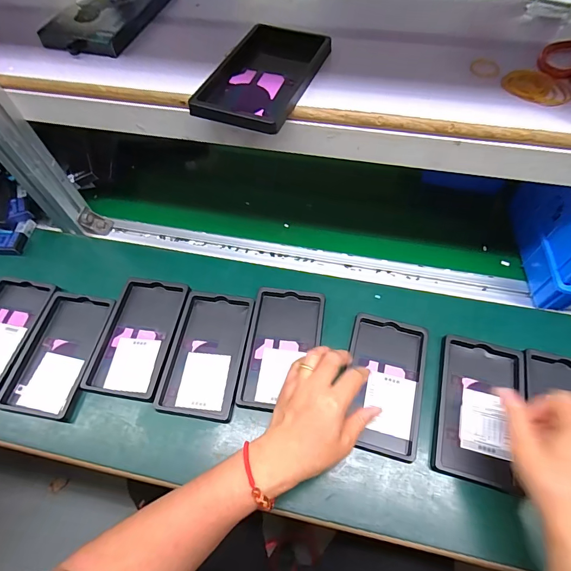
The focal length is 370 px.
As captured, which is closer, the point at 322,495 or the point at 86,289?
the point at 322,495

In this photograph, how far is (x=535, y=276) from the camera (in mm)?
491

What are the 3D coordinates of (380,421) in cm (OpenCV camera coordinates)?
(11.0, 15.7, 42.3)

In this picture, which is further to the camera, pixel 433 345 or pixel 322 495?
pixel 433 345

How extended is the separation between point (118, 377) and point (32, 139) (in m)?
0.315

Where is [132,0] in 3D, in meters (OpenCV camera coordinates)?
(-0.192, -0.358, 0.459)

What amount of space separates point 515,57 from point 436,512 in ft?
1.595

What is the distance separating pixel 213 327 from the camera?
488mm

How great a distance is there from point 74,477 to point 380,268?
42.57 inches

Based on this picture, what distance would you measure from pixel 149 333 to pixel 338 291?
0.265 metres

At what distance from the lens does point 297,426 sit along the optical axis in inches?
13.50

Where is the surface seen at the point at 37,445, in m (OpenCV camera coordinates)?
(-0.288, 0.186, 0.425)

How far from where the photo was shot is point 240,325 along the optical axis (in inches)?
18.96

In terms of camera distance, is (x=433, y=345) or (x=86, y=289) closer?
(x=433, y=345)

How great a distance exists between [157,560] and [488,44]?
602 mm

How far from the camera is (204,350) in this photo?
1.553 feet

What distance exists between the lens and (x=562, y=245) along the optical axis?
44.0 cm

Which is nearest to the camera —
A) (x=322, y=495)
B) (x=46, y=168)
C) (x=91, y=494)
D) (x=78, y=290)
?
(x=322, y=495)

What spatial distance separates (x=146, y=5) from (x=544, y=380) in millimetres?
675

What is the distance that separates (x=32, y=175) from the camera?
473 millimetres

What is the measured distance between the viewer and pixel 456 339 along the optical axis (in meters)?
0.459

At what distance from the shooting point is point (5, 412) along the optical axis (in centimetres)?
44.9

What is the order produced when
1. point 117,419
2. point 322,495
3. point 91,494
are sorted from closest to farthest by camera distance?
point 322,495, point 117,419, point 91,494
